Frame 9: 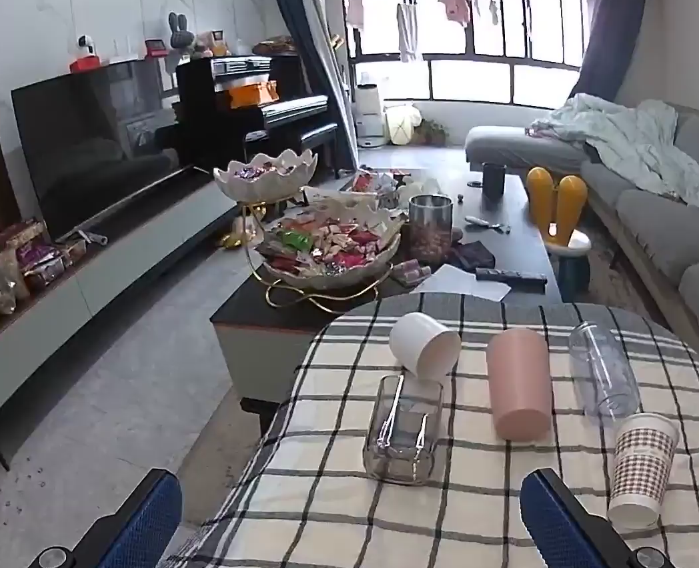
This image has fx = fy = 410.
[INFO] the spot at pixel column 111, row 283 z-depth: 1.44 meters
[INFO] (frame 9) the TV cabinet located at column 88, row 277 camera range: 1.32 meters
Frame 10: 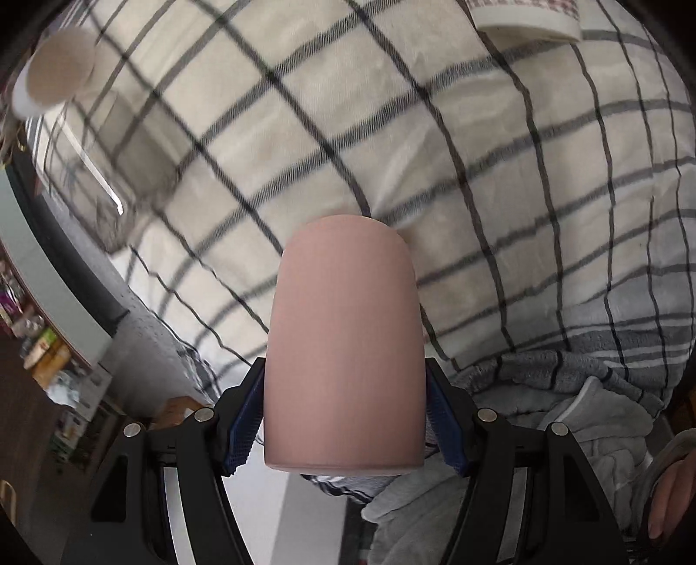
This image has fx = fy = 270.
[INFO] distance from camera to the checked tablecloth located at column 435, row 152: 0.12 meters
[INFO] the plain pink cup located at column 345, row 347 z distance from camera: 0.09 meters
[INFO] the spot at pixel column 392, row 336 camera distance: 0.09 meters
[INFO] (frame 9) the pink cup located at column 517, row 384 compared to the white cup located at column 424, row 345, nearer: The pink cup
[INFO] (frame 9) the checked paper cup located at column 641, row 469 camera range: 0.26 meters
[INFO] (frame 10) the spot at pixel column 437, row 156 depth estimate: 0.12 meters
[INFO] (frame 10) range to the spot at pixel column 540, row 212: 0.13 meters
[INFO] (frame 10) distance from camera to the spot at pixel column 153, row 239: 0.17 meters
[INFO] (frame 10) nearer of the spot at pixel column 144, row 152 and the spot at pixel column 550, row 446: The spot at pixel column 550, row 446
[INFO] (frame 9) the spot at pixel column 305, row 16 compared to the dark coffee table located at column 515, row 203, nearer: The dark coffee table located at column 515, row 203
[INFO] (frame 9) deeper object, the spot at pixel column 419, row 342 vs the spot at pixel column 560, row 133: The spot at pixel column 560, row 133
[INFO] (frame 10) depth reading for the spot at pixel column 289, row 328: 0.10 meters
